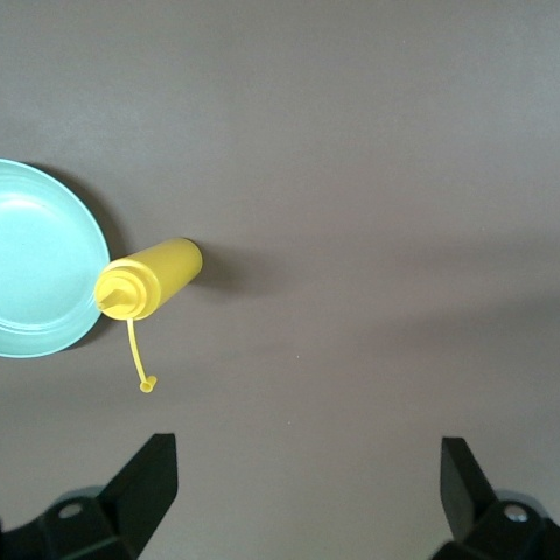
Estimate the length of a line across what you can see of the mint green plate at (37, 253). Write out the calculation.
Actual span ≈ 18.8 cm
Edges: (37, 169), (37, 355)
Span in pixels = 355 - 169 = 186 px
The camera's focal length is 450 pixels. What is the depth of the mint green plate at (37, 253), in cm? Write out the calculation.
Depth = focal length · actual span / span in pixels = 450 · 18.8 / 186 = 45.5 cm
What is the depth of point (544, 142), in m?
0.460
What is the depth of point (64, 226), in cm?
45.1
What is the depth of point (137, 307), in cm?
32.7
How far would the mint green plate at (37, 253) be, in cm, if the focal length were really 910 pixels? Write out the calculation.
Depth = focal length · actual span / span in pixels = 910 · 18.8 / 186 = 92.0 cm
